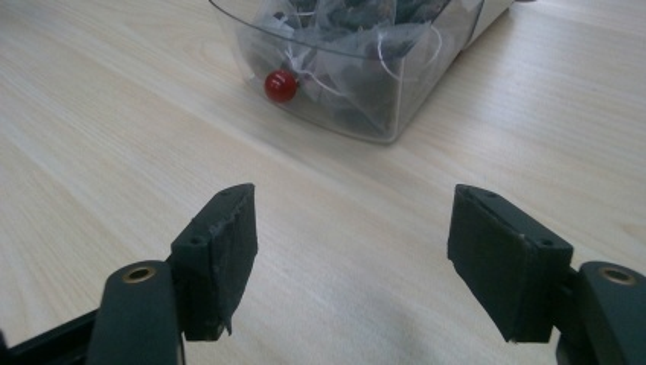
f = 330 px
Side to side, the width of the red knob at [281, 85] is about 17 mm.
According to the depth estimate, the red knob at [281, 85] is 172 mm from the camera.
